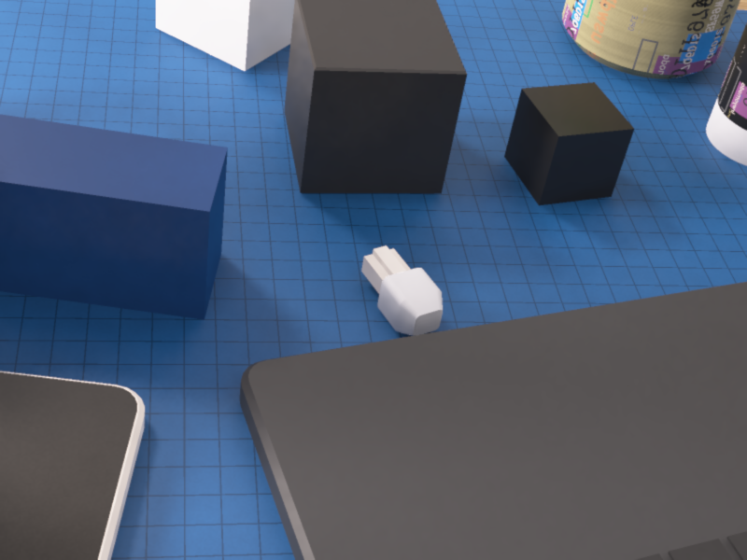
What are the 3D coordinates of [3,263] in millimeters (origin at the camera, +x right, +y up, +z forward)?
(-115, 5, 354)

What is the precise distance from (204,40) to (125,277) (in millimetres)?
161

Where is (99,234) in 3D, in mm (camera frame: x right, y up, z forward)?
(-82, 14, 344)

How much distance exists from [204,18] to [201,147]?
0.442 ft

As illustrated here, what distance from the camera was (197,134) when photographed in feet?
1.440

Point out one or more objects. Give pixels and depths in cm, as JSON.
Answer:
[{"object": "cube", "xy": [372, 96], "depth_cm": 39.6}]

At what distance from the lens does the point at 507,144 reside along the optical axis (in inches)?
17.77

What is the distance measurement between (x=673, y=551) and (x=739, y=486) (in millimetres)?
35

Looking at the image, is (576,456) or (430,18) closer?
(576,456)

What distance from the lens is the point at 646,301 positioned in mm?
382

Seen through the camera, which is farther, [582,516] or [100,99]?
[100,99]

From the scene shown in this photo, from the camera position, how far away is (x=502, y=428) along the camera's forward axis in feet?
1.083

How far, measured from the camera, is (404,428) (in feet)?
1.067

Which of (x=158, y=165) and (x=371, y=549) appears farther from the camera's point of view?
(x=158, y=165)

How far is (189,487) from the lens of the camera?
31.5 cm

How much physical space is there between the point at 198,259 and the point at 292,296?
42mm

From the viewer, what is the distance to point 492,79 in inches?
19.64

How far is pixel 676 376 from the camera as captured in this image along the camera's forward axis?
356mm
